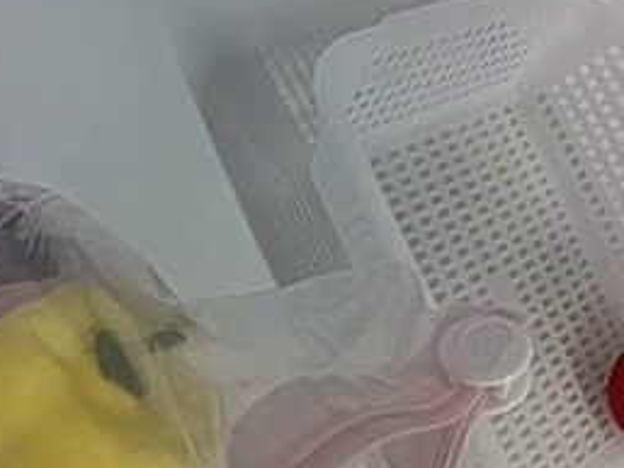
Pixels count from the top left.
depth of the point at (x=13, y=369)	8.2 inches
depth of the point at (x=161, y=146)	18.5 inches
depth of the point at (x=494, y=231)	21.5 inches
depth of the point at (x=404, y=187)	20.7 inches
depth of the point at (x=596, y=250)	22.6 inches
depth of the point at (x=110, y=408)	8.5 inches
